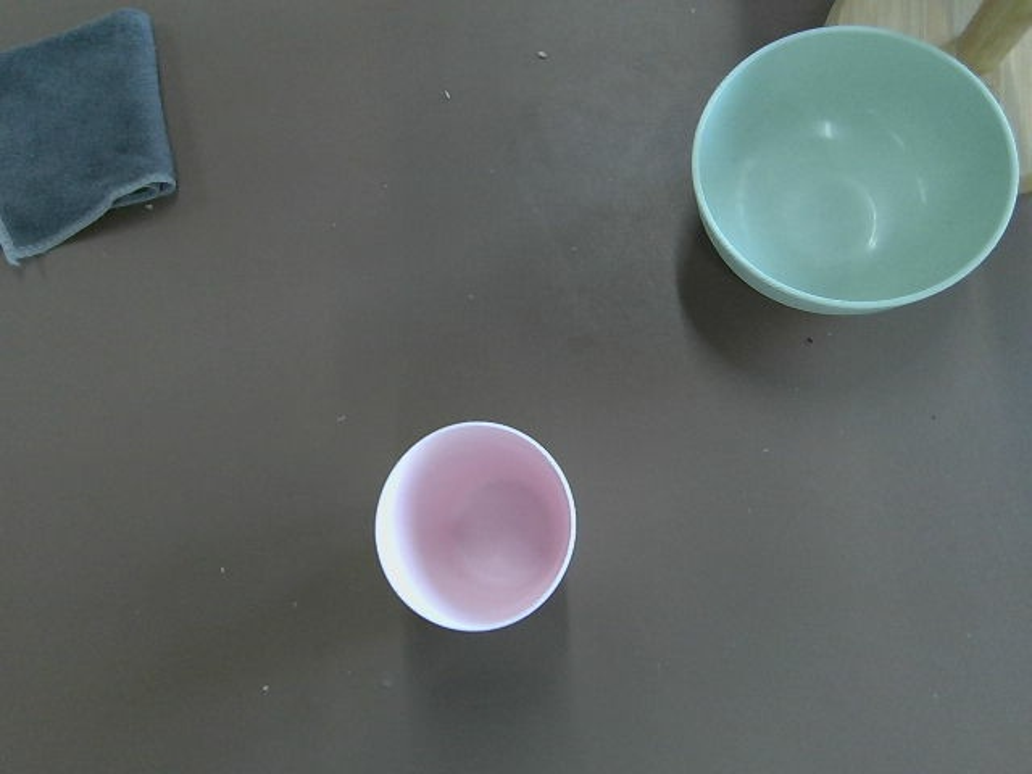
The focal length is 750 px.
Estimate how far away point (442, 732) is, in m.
0.341
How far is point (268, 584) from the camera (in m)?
0.366
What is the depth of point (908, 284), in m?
0.322
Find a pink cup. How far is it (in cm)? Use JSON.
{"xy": [476, 523], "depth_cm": 35.7}
